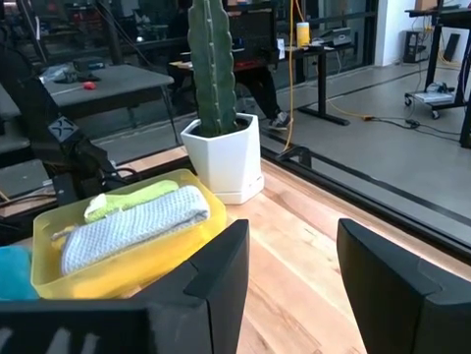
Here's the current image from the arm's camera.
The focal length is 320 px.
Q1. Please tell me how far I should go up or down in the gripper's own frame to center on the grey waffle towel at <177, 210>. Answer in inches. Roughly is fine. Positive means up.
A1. -6

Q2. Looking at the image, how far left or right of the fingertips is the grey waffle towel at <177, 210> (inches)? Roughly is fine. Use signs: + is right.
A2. -6

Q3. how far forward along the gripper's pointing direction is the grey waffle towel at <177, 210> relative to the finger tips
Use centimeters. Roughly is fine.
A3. 32

